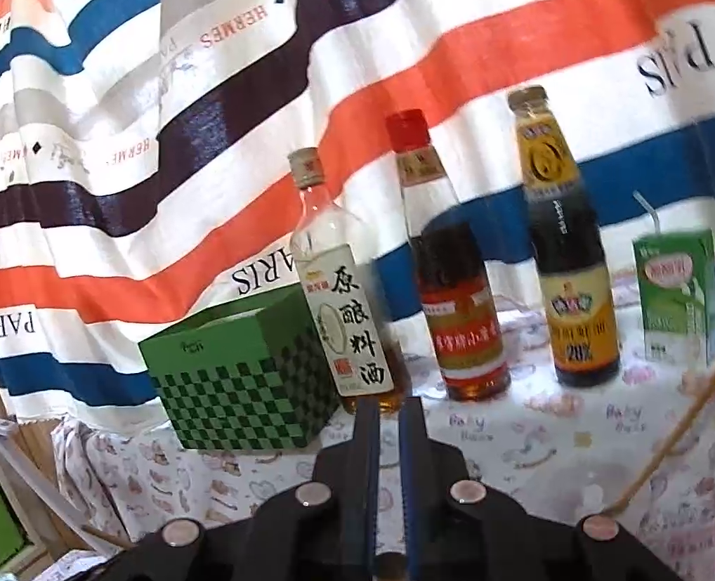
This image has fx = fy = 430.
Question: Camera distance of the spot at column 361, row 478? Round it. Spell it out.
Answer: eight centimetres

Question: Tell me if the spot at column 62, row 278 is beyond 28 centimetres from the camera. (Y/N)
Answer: Y

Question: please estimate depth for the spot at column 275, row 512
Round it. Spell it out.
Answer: seven centimetres

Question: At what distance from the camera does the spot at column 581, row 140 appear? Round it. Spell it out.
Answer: thirty-one centimetres

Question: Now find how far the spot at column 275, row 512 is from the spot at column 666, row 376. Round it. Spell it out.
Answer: thirty-three centimetres

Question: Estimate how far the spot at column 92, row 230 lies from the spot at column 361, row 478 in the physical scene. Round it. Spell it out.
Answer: fifty-three centimetres

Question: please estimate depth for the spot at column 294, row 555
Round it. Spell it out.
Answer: six centimetres

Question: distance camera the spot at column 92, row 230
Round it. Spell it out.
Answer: forty-seven centimetres

